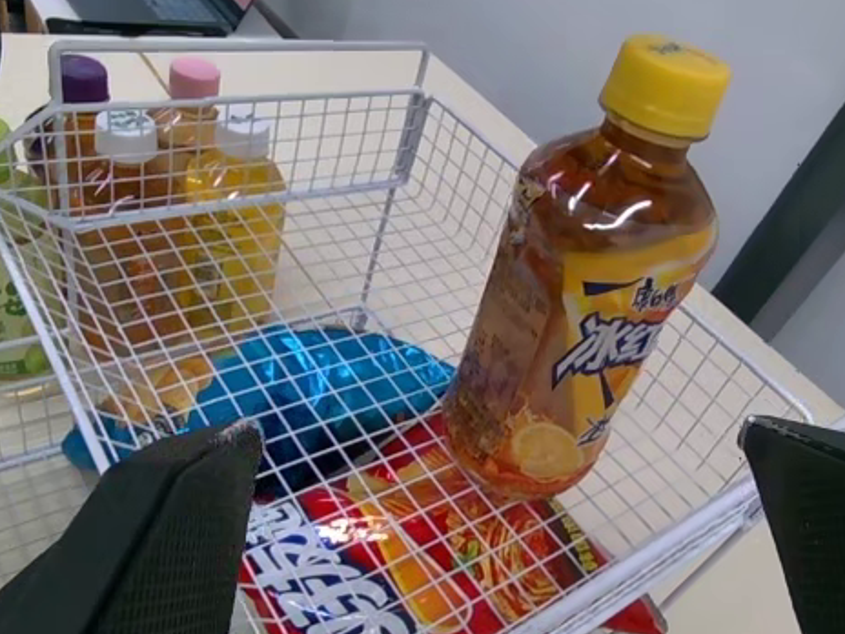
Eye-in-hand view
Q: Where would the yellow-capped bottle be in the camera's coordinate system (x right, y up, z backward)? Give x, y, z in meters.
A: (0.045, 0.038, -0.198)
